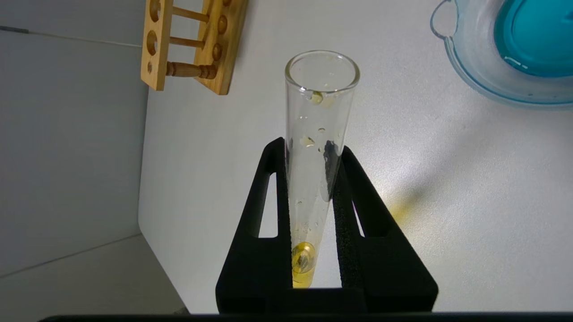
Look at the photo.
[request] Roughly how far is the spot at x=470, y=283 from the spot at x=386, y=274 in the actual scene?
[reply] Estimated: 162 mm.
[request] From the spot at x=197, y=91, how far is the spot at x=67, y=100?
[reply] Roughly 216 mm.
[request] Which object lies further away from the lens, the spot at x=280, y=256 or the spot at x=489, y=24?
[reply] I'd go with the spot at x=489, y=24.
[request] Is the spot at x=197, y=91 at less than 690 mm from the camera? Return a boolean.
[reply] true
